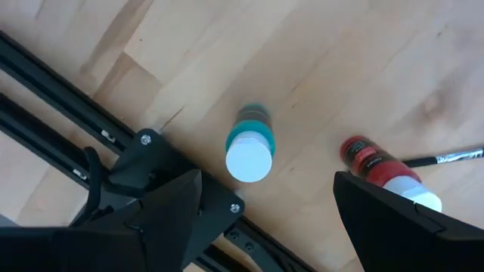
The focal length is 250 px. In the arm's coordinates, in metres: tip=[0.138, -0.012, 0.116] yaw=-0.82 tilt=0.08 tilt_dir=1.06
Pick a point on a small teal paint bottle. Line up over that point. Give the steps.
Small teal paint bottle: pixel (249, 151)
Going straight down, the gripper lands at: (263, 155)
Gap right in the image ≈ -0.007 m
Gap up in the image ≈ 0.003 m
Image right, in the arm's axes = (cos(yaw), sin(yaw)) = (cos(-0.82), sin(-0.82)) = (0.682, -0.731)
Image up, in the arm's axes = (-sin(yaw), cos(yaw)) = (0.731, 0.682)
Move = gap right * image right + gap up * image up = -0.007 * (0.682, -0.731) + 0.003 * (0.731, 0.682) = (-0.003, 0.007) m
Goal = tip + move = (0.138, -0.012) + (-0.003, 0.007) = (0.135, -0.005) m
Length of the move = sqrt((-0.003)^2 + 0.007^2) = 0.008 m
Lined up before moving (within 0.02 m)? 0.008 < 0.02, so yes
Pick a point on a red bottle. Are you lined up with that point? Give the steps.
Red bottle: pixel (378, 168)
Going straight down, the gripper lands at: (263, 155)
Gap right in the image ≈ 0.086 m
Gap up in the image ≈ -0.022 m
Image right, in the arm's axes = (cos(yaw), sin(yaw)) = (cos(-0.82), sin(-0.82)) = (0.682, -0.731)
Image up, in the arm's axes = (-sin(yaw), cos(yaw)) = (0.731, 0.682)
Move = gap right * image right + gap up * image up = 0.086 * (0.682, -0.731) + (-0.022) * (0.731, 0.682) = (0.043, -0.078) m
Goal = tip + move = (0.138, -0.012) + (0.043, -0.078) = (0.181, -0.090) m
Length of the move = sqrt(0.043^2 + (-0.078)^2) = 0.089 m
Lined up (within 0.02 m)? 0.089 >= 0.02, so no
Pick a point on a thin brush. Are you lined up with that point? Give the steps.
Thin brush: pixel (446, 157)
Going straight down, the gripper lands at: (263, 155)
Gap right in the image ≈ 0.183 m
Gap up in the image ≈ -0.034 m
Image right, in the arm's axes = (cos(yaw), sin(yaw)) = (cos(-0.82), sin(-0.82)) = (0.682, -0.731)
Image up, in the arm's axes = (-sin(yaw), cos(yaw)) = (0.731, 0.682)
Move = gap right * image right + gap up * image up = 0.183 * (0.682, -0.731) + (-0.034) * (0.731, 0.682) = (0.100, -0.157) m
Goal = tip + move = (0.138, -0.012) + (0.100, -0.157) = (0.238, -0.169) m
Length of the move = sqrt(0.100^2 + (-0.157)^2) = 0.186 m
Lined up (within 0.02 m)? 0.186 >= 0.02, so no
